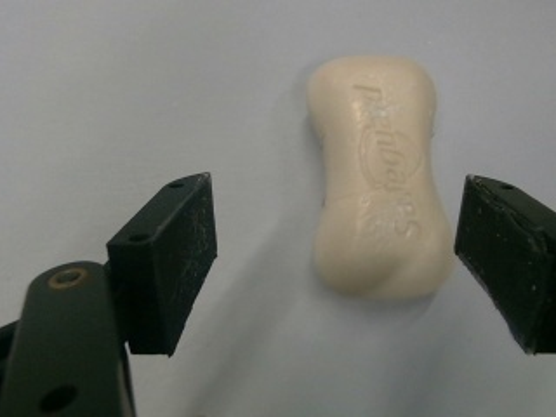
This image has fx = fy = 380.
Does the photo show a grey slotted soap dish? nope
Distance of the spot at pixel (391, 171) from the lens? about 13.0 centimetres
Camera-to-spot at pixel (358, 202) range? about 12.9 centimetres
